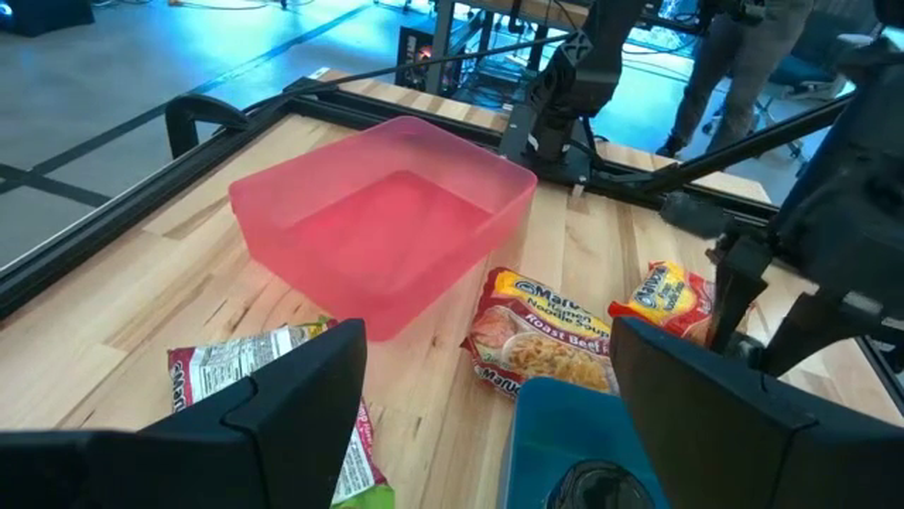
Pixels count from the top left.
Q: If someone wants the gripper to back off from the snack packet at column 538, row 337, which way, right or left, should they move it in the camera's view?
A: Left
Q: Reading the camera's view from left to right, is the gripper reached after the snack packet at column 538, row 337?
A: No
